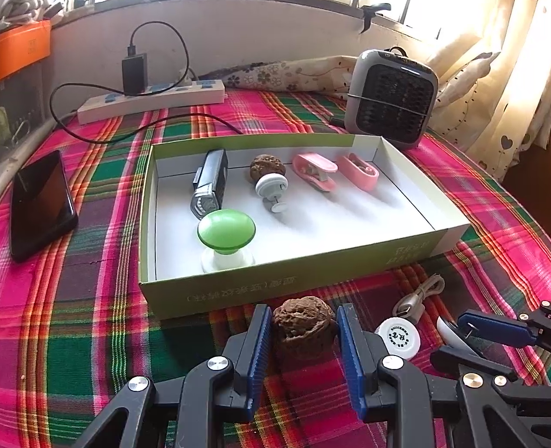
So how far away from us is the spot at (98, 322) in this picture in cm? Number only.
12.9
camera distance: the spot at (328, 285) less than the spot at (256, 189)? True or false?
True
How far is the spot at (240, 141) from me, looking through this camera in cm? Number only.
23.5
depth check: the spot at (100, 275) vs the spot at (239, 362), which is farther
spot at (100, 275)
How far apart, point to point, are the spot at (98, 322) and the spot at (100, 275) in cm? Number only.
3.6
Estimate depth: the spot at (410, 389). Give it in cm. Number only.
5.8
